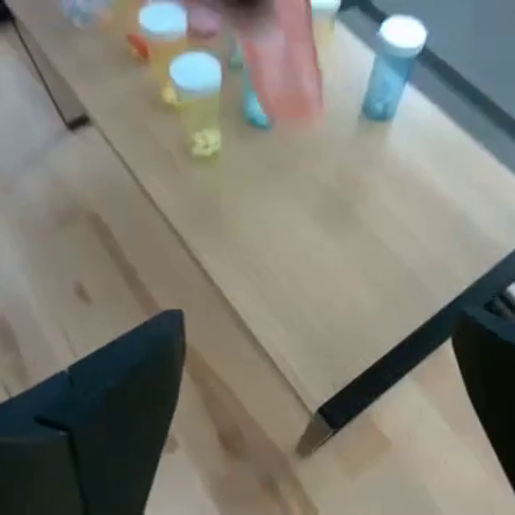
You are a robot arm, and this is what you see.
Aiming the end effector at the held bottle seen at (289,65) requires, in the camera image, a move up.
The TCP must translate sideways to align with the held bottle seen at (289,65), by 10mm to the left.
